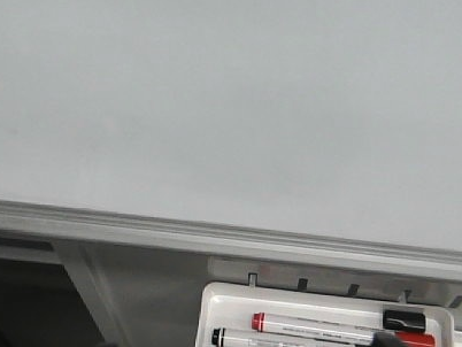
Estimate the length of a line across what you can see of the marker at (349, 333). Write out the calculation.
True span ≈ 14.3 cm
Endpoints: (252, 321), (435, 345)
Apparent span = √((435 - 252)² + (345 - 321)²) = 185 px
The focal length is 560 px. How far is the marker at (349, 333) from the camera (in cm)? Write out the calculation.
Depth = focal length × true span / apparent span = 560 × 14.3 / 185 = 43.3 cm
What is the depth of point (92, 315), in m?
0.517
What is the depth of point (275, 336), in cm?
44.0
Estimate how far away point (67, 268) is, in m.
0.443
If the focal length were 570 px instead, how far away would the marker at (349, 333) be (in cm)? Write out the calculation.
Depth = focal length × true span / apparent span = 570 × 14.3 / 185 = 44.1 cm
